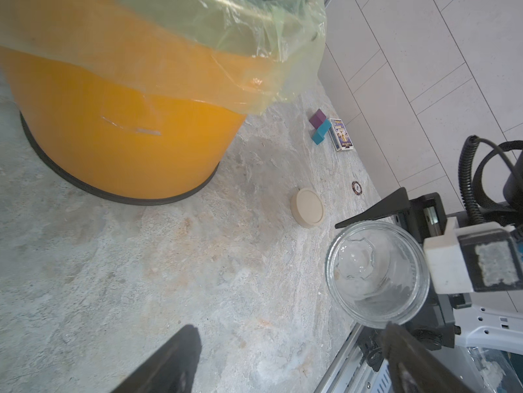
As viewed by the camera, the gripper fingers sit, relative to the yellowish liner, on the right.
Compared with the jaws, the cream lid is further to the right in the image.
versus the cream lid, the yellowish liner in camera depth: closer
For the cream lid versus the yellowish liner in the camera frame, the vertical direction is down.
